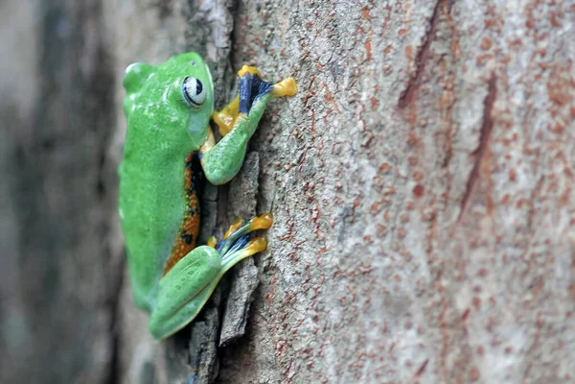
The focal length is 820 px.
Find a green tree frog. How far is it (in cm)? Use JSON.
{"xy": [173, 181], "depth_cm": 19.4}
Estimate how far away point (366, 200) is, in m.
0.16
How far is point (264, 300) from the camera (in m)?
0.18
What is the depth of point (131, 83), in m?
0.20
